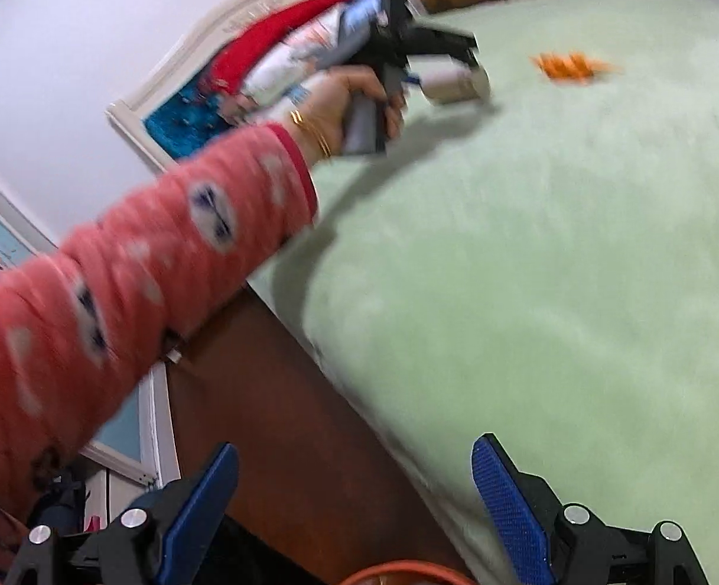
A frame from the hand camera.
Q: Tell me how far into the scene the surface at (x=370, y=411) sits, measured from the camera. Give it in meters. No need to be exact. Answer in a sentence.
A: The estimated depth of the surface at (x=370, y=411) from the camera is 0.18 meters.
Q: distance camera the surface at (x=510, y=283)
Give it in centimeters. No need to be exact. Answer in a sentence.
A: Measured from the camera, the surface at (x=510, y=283) is 17 centimeters away.
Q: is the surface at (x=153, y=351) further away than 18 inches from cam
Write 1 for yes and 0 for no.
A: 0
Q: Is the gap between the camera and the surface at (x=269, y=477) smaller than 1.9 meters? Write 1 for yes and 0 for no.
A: 1
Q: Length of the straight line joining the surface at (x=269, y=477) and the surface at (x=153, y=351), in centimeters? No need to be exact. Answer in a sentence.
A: A straight line from the surface at (x=269, y=477) to the surface at (x=153, y=351) would be 74 centimeters long.
